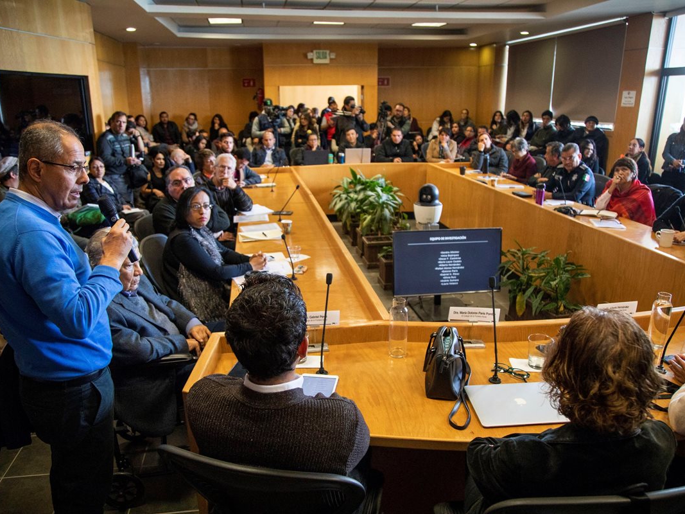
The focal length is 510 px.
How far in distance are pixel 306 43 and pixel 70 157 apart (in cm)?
999

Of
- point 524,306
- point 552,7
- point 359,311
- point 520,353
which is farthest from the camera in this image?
point 552,7

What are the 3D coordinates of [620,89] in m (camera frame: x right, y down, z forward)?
(4.02, -2.42, 7.59)

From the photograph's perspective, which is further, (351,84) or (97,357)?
(351,84)

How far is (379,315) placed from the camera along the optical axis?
2.13m

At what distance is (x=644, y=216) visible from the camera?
406 cm

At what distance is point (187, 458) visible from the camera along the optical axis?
104cm

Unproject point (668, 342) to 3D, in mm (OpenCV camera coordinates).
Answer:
(1173, 307, 1892)

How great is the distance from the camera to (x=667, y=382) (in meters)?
1.68

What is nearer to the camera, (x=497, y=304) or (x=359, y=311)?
(x=359, y=311)

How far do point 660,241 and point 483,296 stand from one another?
1.60 metres

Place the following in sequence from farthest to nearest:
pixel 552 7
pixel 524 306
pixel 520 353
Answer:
pixel 552 7 > pixel 524 306 > pixel 520 353

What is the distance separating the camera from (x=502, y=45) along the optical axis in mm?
11448

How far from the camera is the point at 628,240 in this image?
10.6ft

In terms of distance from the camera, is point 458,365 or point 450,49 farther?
point 450,49

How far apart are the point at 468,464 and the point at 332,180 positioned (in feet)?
19.2

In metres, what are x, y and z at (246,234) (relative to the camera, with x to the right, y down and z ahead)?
(-0.67, -0.16, 3.60)

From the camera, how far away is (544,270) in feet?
11.7

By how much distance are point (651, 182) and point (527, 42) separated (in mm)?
5322

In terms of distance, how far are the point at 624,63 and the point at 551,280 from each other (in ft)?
18.3

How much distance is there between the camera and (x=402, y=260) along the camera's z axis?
9.18 ft

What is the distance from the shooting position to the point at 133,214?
171 inches

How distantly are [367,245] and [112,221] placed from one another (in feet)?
11.5
